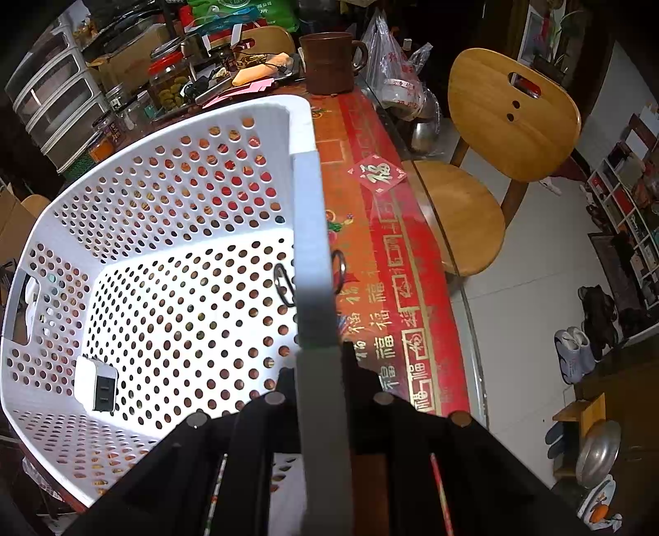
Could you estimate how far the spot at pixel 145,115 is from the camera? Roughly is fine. 36 cm
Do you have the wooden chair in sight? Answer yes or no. yes
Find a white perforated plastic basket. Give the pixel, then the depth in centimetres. 173,231, 20 cm
